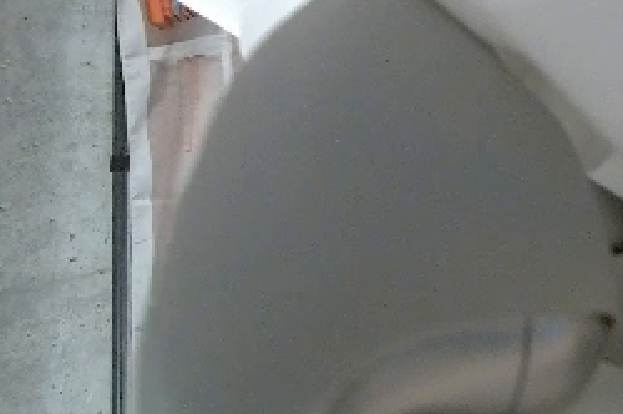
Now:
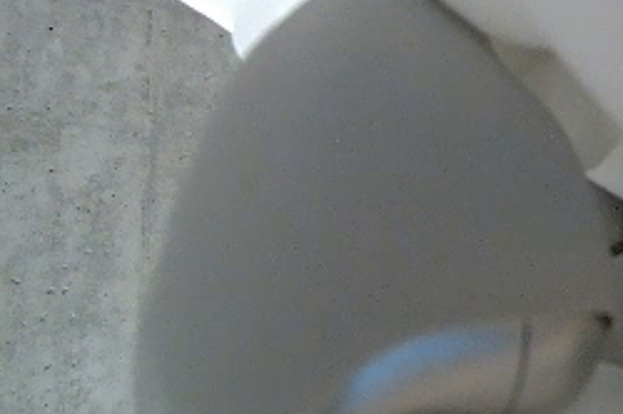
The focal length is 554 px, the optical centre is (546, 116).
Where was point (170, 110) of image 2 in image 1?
out of view
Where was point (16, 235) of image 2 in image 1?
out of view
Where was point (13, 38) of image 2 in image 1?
out of view
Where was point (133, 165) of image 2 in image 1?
out of view
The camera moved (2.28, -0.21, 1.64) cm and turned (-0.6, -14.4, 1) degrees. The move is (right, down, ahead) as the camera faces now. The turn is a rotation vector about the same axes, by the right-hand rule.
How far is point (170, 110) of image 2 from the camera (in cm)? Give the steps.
Match in image 1: out of view, so can't triangulate
Depth: about 88.1 cm
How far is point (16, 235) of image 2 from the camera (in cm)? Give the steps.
Match in image 1: out of view, so can't triangulate
Depth: about 74.3 cm
